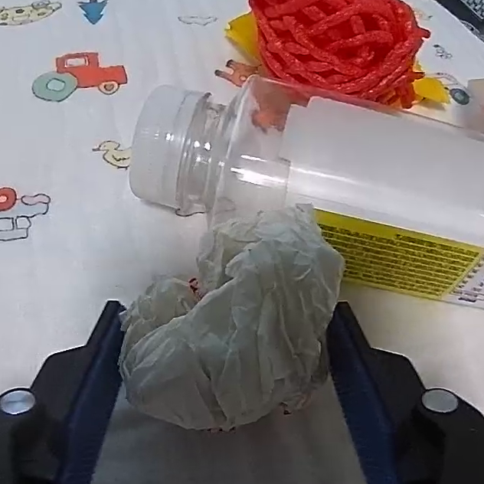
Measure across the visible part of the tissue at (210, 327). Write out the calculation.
Physical size: about 5.0 cm
Edges: (122, 348), (336, 299)
Size in the image = sqrt((336 - 122)^2 + (348 - 299)^2) = 220 px
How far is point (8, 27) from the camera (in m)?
0.23
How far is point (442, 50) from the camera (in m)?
0.27
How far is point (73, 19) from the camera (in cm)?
24.2
